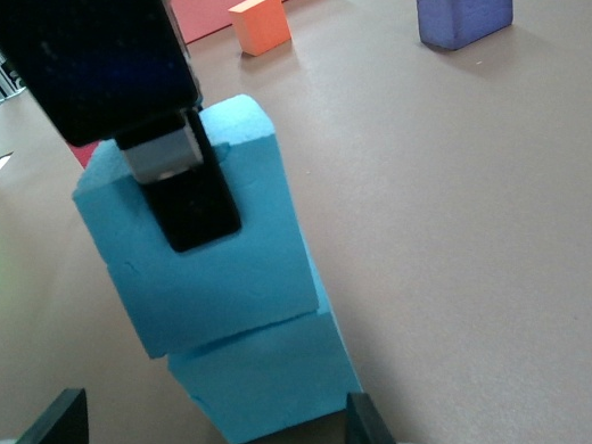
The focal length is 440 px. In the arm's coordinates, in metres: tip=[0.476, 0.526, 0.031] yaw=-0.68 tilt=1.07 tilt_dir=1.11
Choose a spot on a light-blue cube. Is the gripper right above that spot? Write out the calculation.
Light-blue cube: pixel (261, 381)
Going straight down, the gripper lands at: (244, 431)
Gap right in the picture ≈ 0.016 m
Gap up in the picture ≈ 0.006 m
Picture right, in the arm's axes = (cos(yaw), sin(yaw)) = (cos(-0.68), sin(-0.68)) = (0.778, -0.629)
Picture up, in the arm's axes = (-sin(yaw), cos(yaw)) = (0.629, 0.778)
Move = gap right * picture right + gap up * picture up = 0.016 * (0.778, -0.629) + 0.006 * (0.629, 0.778) = (0.016, -0.005) m
New position = tip + move = (0.476, 0.526) + (0.016, -0.005) = (0.492, 0.521) m
Distance to move = sqrt(0.016^2 + (-0.005)^2) = 0.017 m
Lined up (within 0.02 m)? 0.017 < 0.02, so yes
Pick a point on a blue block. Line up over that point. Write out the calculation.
Blue block: pixel (463, 0)
Going straight down, the gripper lands at: (244, 431)
Gap right in the picture ≈ 0.214 m
Gap up in the picture ≈ 0.325 m
Picture right, in the arm's axes = (cos(yaw), sin(yaw)) = (cos(-0.68), sin(-0.68)) = (0.778, -0.629)
Picture up, in the arm's axes = (-sin(yaw), cos(yaw)) = (0.629, 0.778)
Move = gap right * picture right + gap up * picture up = 0.214 * (0.778, -0.629) + 0.325 * (0.629, 0.778) = (0.371, 0.118) m
New position = tip + move = (0.476, 0.526) + (0.371, 0.118) = (0.847, 0.644) m
Distance to move = sqrt(0.371^2 + 0.118^2) = 0.389 m
Lined up to begin with (within 0.02 m)? 0.389 >= 0.02, so no
